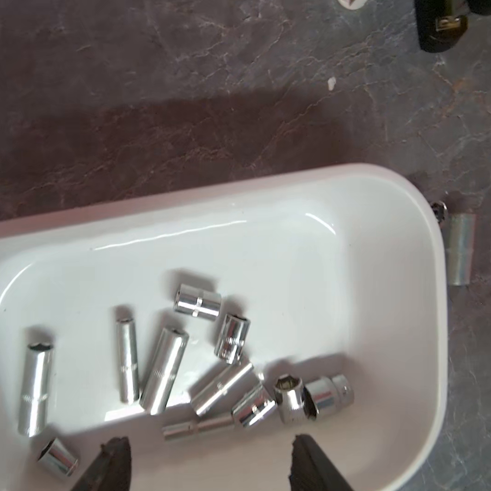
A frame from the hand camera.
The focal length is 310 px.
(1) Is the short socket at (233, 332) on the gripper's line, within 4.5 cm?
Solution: Yes.
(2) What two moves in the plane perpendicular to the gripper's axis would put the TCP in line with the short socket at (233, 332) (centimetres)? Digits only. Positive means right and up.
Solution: 1, -3
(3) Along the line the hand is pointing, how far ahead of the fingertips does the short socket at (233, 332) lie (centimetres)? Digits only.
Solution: 9
